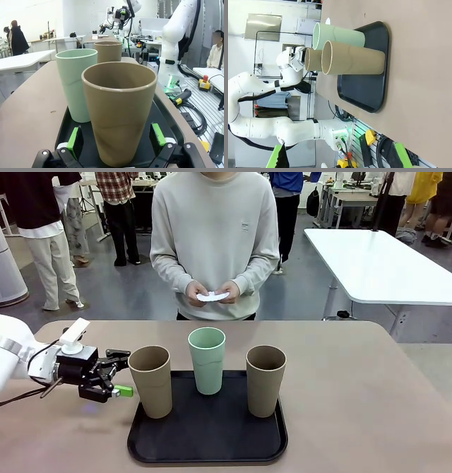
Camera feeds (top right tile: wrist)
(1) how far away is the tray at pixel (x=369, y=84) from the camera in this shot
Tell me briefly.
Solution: It's 58.4 centimetres away.
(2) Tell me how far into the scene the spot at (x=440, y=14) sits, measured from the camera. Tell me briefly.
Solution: 32.9 centimetres, roughly.
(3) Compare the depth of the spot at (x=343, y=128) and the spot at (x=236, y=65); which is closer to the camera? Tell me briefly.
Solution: The spot at (x=343, y=128) is in front.
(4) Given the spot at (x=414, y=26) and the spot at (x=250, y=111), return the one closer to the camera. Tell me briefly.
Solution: The spot at (x=414, y=26) is closer.
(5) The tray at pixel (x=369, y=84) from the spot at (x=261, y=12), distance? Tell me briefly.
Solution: Looks like 401.0 centimetres.
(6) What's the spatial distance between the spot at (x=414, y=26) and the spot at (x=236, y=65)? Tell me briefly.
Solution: Around 418.0 centimetres, point to point.
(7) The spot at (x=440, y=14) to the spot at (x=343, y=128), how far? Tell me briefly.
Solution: Estimated: 80.3 centimetres.
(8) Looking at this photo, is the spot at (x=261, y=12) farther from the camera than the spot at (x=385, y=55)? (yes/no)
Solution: Yes.
